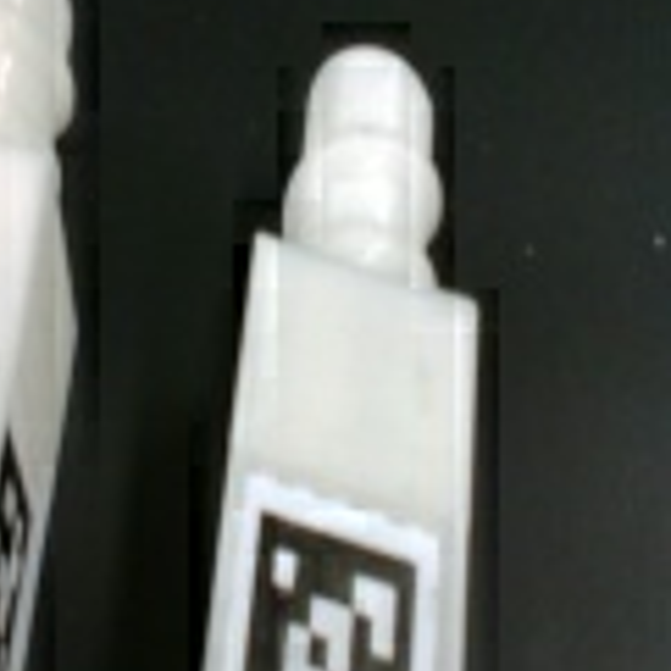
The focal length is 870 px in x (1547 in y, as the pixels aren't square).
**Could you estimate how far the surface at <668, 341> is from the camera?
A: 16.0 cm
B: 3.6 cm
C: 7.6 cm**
A

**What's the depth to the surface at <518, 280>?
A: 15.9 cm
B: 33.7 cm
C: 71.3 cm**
A

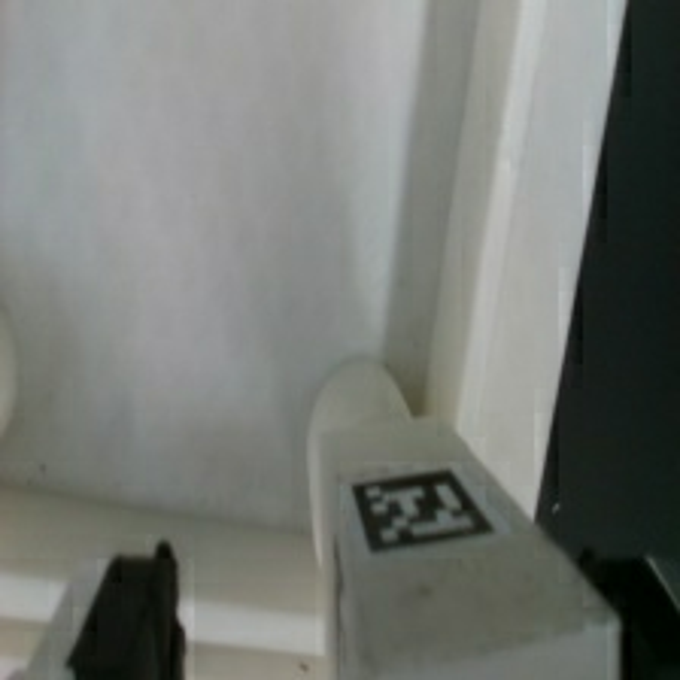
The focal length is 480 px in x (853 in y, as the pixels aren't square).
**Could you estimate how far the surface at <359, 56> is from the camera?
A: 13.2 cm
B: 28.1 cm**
A

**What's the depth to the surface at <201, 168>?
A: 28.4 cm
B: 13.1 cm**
B

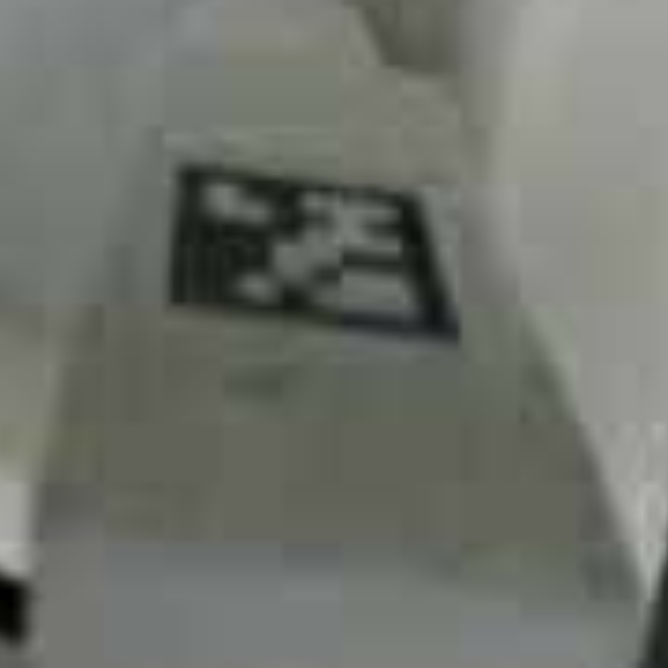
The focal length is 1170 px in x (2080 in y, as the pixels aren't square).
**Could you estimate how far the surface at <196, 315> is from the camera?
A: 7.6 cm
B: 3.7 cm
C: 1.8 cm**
A

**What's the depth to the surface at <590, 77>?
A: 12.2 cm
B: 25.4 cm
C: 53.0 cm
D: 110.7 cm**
A

